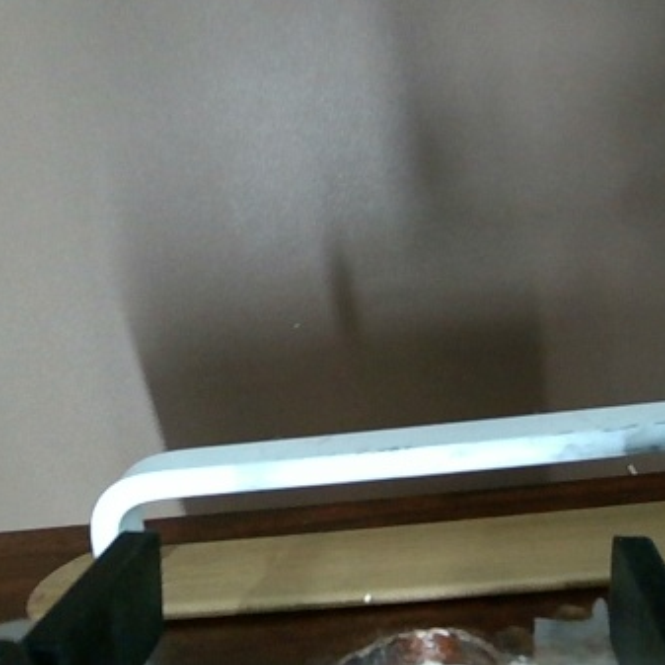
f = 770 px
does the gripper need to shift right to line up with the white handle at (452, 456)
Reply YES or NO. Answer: YES
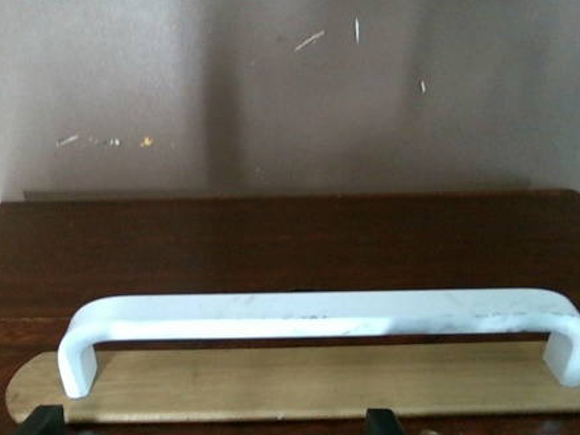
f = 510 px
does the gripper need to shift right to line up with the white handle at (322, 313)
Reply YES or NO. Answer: YES
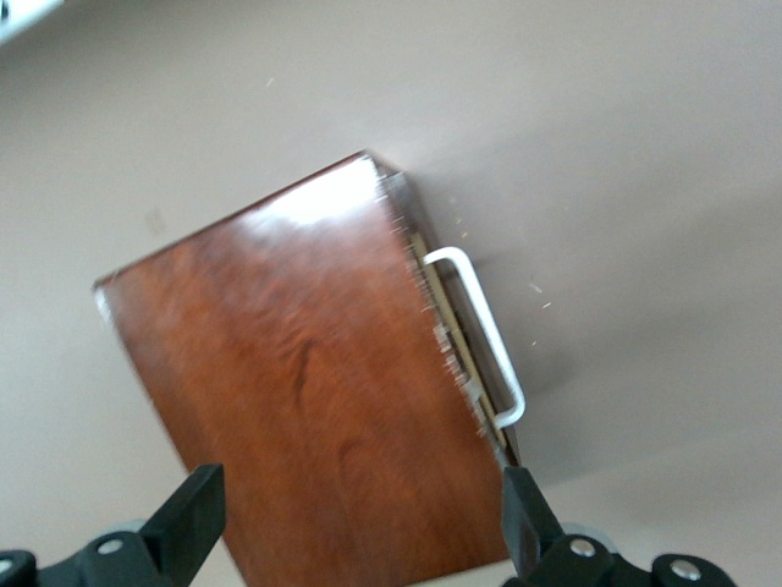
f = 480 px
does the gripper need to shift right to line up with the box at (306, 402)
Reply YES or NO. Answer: NO
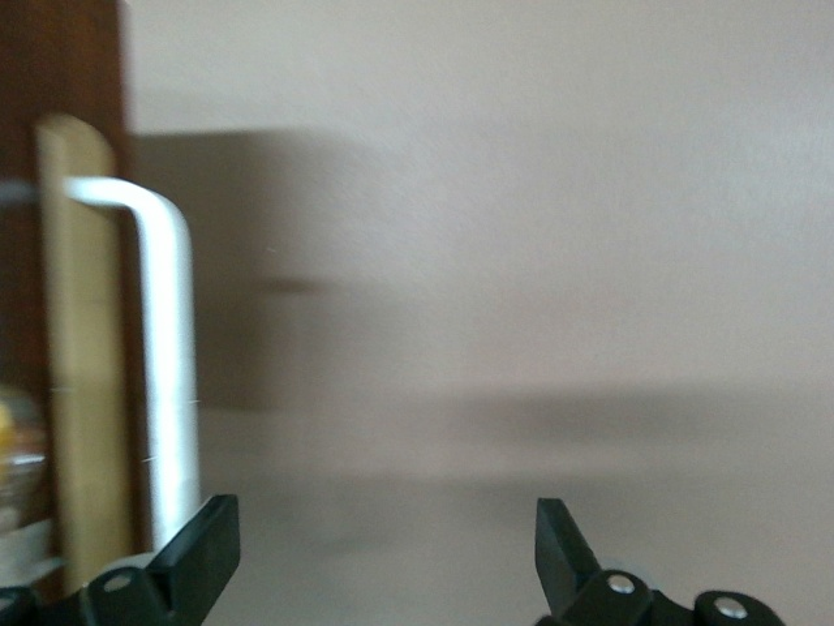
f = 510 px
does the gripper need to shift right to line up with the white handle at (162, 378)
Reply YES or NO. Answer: NO
